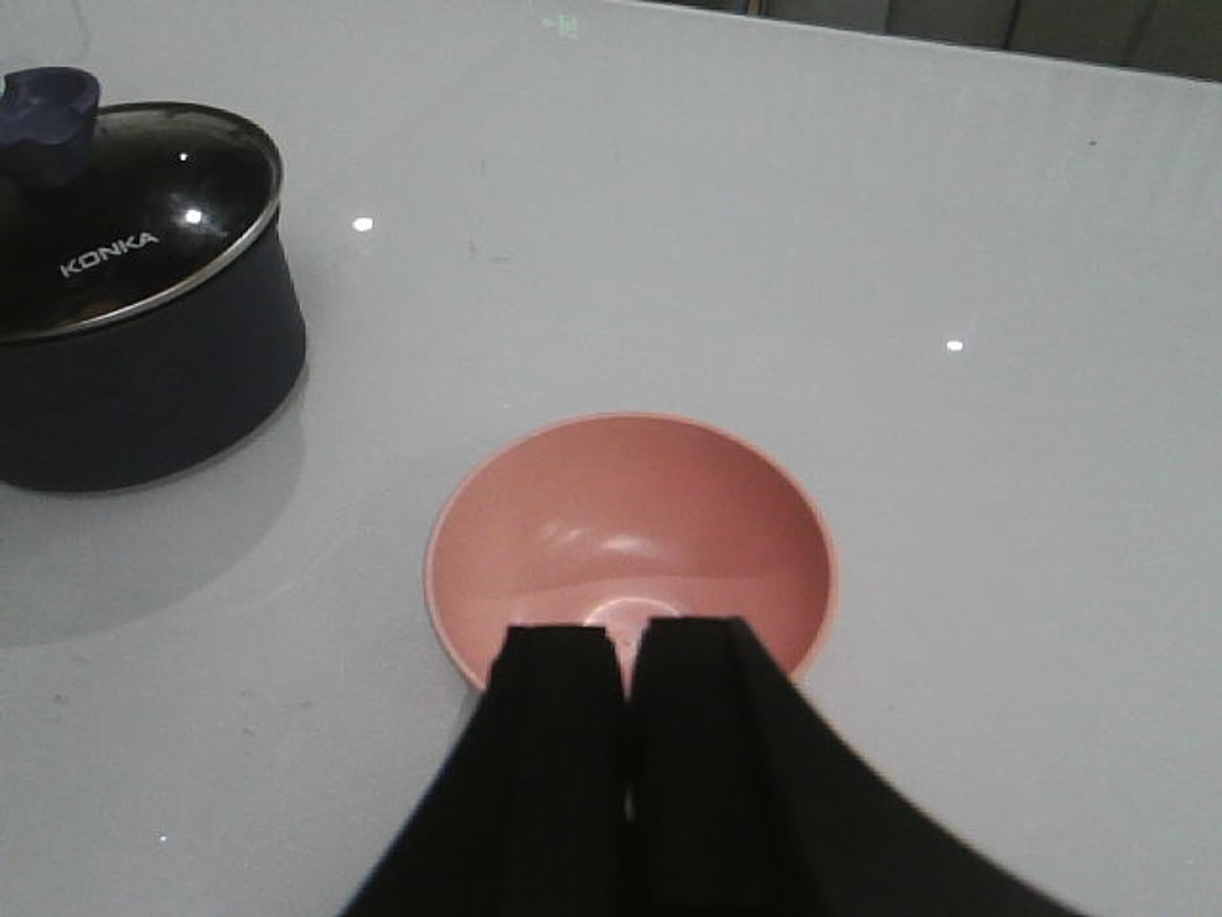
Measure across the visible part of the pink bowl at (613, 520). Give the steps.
Real size: about 15.0 cm
Opposite edges: (427, 555), (829, 538)
Size in pixels = sqrt((829 - 427)^2 + (555 - 538)^2) = 402 px
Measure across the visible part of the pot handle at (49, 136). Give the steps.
Real size: about 5.4 cm
Opposite edges: (49, 67), (49, 188)
Size in pixels = 188 - 67 = 121 px
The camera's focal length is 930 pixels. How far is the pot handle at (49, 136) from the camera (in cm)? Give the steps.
Depth = focal length * real size / size in pixels = 930 * 5.4 / 121 = 41.5 cm
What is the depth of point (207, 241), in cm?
39.8
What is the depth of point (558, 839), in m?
0.078
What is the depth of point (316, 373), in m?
0.478
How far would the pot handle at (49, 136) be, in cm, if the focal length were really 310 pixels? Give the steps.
Depth = focal length * real size / size in pixels = 310 * 5.4 / 121 = 13.8 cm
